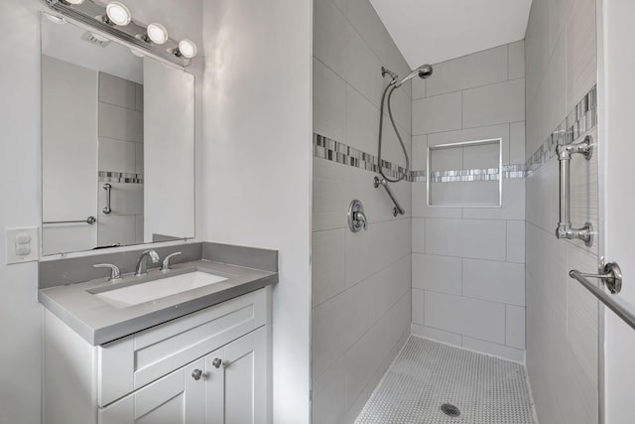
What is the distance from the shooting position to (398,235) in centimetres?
235

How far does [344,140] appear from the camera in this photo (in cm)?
154

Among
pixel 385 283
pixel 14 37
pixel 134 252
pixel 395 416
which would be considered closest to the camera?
pixel 14 37

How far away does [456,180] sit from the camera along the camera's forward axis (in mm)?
2535

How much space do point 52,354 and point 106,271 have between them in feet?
1.16

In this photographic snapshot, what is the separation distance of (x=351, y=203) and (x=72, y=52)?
4.81ft

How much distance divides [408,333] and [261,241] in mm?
1938

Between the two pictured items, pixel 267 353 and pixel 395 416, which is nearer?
pixel 267 353

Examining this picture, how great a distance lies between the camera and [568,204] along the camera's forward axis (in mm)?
890

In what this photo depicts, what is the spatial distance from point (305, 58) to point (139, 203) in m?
1.12

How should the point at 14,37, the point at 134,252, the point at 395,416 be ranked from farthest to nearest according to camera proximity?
1. the point at 395,416
2. the point at 134,252
3. the point at 14,37

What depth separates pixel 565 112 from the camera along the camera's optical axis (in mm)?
1093

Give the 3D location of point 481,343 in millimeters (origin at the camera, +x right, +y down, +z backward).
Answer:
(1402, 1118, -2383)

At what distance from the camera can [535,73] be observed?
5.69ft

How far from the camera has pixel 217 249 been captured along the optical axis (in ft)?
5.28

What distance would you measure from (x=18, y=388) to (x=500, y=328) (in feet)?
9.59

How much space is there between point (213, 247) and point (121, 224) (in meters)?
0.46

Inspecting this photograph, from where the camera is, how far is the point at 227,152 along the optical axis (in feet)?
5.17

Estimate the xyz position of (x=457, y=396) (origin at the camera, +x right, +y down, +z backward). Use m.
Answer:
(0.92, 1.21, -1.84)

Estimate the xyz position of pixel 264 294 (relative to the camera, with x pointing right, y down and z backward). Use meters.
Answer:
(-0.25, 0.39, -1.33)

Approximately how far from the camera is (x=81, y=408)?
856mm

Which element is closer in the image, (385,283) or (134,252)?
(134,252)
